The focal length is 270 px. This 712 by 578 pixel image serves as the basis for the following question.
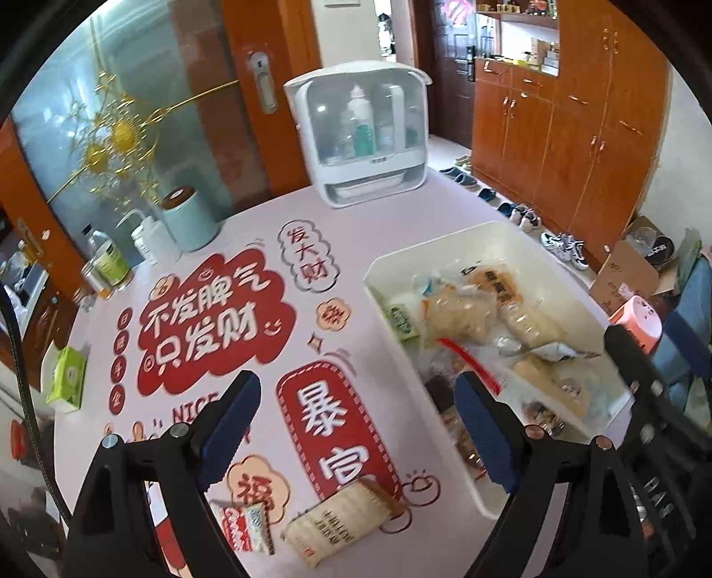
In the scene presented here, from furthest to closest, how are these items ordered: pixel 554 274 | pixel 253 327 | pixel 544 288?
pixel 253 327
pixel 544 288
pixel 554 274

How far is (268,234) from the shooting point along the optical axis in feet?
1.79

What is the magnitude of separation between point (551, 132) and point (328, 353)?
1.81 m

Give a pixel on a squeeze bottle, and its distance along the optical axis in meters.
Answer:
(149, 240), 0.477 meters

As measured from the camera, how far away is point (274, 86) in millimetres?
450

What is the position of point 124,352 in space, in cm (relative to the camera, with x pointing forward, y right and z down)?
(39.5, -45.7, 10.3)

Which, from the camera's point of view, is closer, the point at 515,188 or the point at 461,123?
the point at 515,188

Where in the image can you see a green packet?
(66, 375)

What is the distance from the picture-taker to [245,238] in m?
0.55

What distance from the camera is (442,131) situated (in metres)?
2.63

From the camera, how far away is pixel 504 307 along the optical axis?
11.91 inches

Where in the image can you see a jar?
[97, 281]

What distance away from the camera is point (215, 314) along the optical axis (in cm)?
42.6

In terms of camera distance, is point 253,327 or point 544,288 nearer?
point 544,288

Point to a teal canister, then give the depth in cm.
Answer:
(187, 218), 49.0 cm

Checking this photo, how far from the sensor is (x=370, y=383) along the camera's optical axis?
1.074ft

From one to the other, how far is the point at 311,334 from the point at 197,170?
0.53 m

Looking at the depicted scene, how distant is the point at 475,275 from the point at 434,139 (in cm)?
302.2

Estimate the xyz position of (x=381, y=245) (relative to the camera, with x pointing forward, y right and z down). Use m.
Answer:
(0.479, 0.048, -0.099)

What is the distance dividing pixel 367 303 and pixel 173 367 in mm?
333

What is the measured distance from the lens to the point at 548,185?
4.399 ft

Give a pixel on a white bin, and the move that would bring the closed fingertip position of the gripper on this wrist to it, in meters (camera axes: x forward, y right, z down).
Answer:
[450,240], offset (0.220, 0.131, -0.118)
